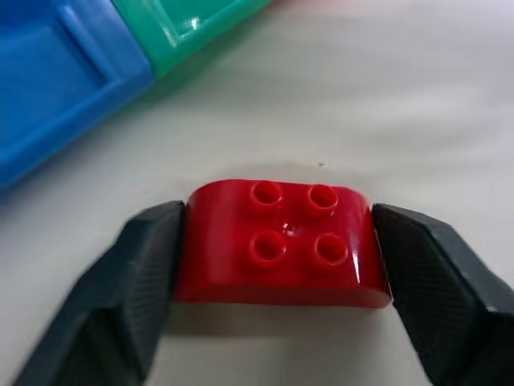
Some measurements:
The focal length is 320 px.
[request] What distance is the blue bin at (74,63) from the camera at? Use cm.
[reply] 8.9 cm from the camera.
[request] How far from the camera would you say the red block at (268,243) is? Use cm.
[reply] I'd say 8.2 cm.
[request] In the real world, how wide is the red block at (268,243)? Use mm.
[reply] Something like 35 mm.
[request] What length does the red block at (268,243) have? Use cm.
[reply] Roughly 5.5 cm.
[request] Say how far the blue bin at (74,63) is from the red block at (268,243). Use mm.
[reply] They're about 75 mm apart.
